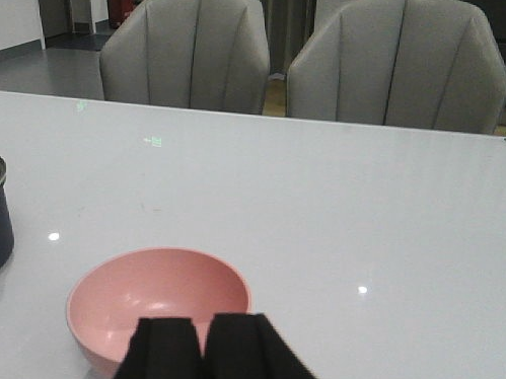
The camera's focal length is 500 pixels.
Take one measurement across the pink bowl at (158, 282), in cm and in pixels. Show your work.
Real size ≈ 13.3 cm
Edge pixels: (71, 329), (240, 275)
Apparent size = √((240 − 71)² + (329 − 275)²) = 177 px
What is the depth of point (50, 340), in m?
0.413
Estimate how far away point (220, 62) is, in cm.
137.1
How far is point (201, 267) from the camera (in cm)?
42.1
